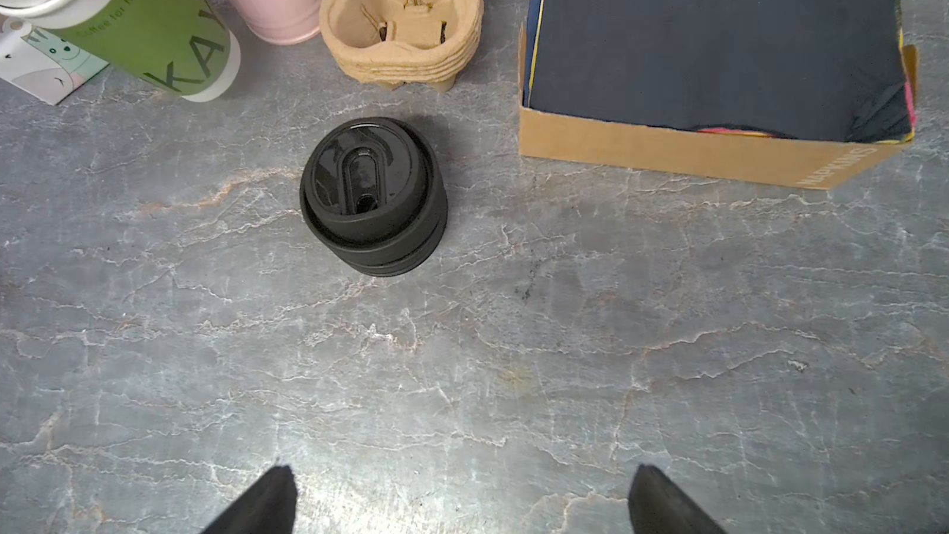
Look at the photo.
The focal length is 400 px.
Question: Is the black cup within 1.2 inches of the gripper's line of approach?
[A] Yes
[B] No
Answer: [B]

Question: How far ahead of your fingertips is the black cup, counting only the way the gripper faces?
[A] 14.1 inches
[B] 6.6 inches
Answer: [B]

